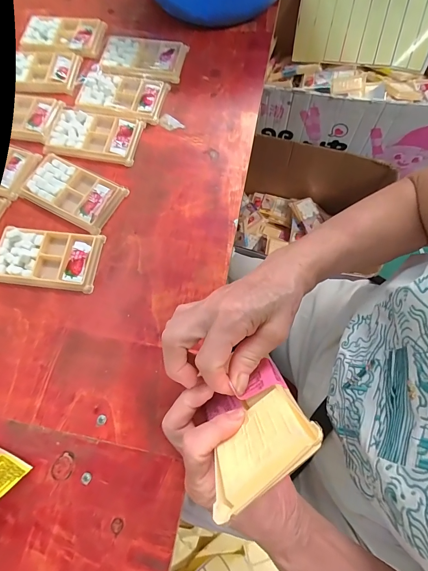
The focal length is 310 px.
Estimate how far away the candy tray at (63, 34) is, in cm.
53.0
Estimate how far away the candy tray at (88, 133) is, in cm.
45.9
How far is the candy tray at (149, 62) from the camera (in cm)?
50.4
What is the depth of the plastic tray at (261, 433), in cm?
21.3
